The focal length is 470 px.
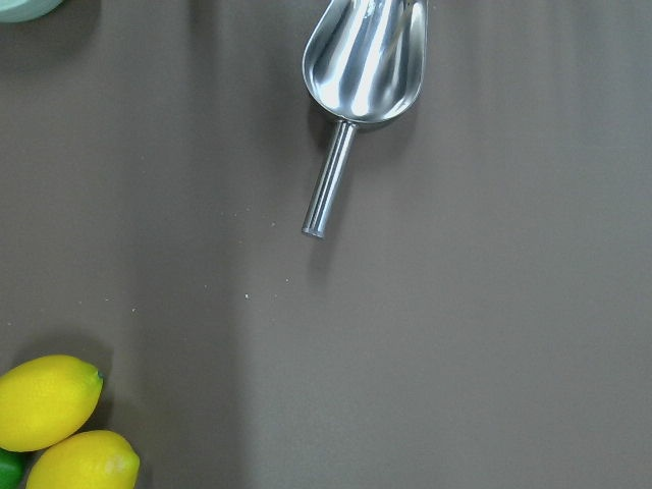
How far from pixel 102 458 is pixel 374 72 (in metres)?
0.367

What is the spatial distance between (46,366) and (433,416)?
31.5 cm

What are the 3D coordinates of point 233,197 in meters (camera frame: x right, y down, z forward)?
(-0.081, -0.040, 0.408)

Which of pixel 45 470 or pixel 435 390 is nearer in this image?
pixel 45 470

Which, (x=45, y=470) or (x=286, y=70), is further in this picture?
(x=286, y=70)

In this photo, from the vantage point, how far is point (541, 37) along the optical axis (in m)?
0.419

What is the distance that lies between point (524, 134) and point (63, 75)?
1.330 feet

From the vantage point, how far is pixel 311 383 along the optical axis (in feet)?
1.327

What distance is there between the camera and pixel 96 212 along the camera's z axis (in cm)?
40.4

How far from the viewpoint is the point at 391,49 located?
39.2 centimetres

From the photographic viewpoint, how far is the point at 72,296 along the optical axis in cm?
40.2

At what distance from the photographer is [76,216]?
40.4cm

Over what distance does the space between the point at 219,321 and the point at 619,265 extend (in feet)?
1.160

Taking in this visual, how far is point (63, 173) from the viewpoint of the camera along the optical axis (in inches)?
15.94

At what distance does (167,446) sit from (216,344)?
0.095m

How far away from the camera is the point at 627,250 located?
16.33 inches

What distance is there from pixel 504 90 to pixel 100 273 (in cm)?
38.7

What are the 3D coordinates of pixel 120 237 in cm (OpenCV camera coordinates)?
(-17.7, -0.4, 40.4)

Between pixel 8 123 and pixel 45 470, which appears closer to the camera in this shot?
pixel 45 470

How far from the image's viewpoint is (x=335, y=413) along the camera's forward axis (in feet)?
1.326

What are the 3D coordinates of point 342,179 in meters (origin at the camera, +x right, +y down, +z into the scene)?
(0.014, -0.055, 0.411)
